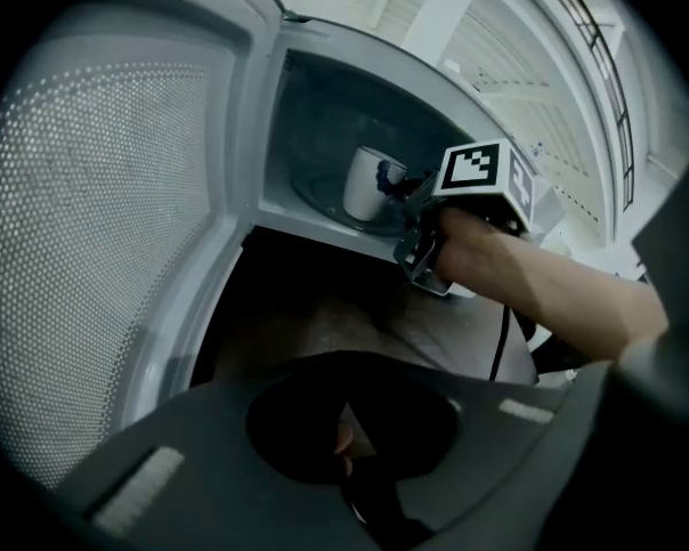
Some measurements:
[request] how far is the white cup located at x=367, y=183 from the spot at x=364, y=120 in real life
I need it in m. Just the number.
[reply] 0.218
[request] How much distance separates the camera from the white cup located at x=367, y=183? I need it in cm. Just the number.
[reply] 21.1
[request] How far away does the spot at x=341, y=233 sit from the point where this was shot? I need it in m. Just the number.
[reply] 0.225
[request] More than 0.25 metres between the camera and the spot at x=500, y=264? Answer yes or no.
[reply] no
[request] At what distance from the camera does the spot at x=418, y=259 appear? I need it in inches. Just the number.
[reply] 7.2
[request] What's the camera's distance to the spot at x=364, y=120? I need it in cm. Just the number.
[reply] 28.7
